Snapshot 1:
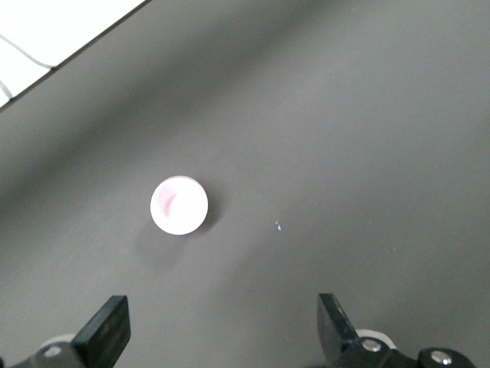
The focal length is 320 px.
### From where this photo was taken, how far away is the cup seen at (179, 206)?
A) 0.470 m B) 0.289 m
A)

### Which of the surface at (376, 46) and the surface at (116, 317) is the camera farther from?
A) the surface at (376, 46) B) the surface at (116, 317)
A)

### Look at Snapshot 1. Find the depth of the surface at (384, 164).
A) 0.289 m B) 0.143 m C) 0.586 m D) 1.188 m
C)

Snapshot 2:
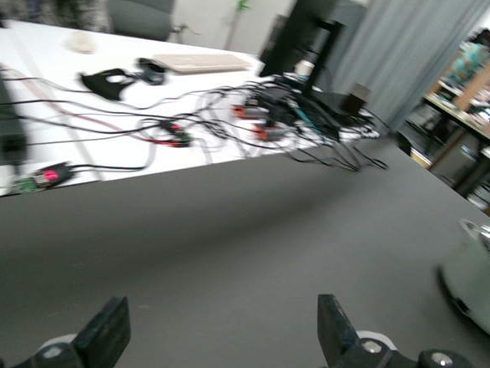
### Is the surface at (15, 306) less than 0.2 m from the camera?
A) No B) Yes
A)

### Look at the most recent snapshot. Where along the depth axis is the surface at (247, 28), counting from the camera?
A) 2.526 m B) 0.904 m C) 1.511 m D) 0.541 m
A)

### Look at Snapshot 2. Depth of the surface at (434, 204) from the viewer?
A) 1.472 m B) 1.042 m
B)

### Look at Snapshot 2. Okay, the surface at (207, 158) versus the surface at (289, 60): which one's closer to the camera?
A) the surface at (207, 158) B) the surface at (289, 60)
A)

